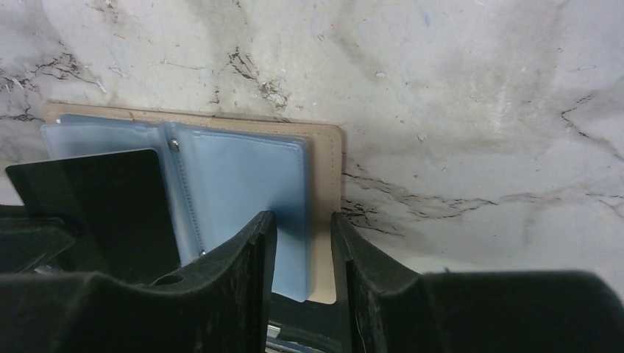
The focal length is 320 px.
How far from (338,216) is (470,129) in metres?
0.060

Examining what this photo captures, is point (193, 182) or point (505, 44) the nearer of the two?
point (505, 44)

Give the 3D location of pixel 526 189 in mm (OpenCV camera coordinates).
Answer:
(81, 4, 121)

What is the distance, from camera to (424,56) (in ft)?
0.354

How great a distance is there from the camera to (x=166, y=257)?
17.4 cm

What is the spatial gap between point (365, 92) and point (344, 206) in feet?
0.177

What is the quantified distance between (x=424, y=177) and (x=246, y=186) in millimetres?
79

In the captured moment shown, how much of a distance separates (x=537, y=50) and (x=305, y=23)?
0.248 ft

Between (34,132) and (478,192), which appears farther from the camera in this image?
(34,132)

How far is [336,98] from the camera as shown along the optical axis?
123 mm

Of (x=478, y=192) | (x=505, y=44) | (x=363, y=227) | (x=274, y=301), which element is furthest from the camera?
(x=274, y=301)

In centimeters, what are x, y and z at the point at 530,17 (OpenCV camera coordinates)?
(6.5, -4.8, 9.4)

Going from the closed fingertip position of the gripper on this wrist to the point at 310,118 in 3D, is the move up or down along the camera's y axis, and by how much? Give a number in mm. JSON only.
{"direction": "up", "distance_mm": 43}

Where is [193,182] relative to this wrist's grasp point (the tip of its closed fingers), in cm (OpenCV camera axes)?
(-5.4, -1.7, 0.8)

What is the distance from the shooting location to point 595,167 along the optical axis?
11.0cm

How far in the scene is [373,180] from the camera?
137 millimetres

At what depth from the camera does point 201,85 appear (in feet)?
0.447

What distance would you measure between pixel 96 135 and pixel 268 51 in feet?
0.322

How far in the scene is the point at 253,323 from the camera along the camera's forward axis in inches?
3.71

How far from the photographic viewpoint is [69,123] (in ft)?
0.507

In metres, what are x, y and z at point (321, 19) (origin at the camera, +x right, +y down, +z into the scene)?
(0.003, -0.055, 0.111)

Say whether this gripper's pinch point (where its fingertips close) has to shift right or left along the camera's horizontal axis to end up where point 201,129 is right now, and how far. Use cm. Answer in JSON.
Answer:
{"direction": "left", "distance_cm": 4.5}

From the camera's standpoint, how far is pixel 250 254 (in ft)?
0.317

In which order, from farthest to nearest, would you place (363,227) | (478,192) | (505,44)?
1. (363,227)
2. (478,192)
3. (505,44)

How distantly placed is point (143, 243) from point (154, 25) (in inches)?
4.07

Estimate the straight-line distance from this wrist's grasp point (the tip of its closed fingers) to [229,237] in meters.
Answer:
0.046

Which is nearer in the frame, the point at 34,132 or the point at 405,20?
the point at 405,20
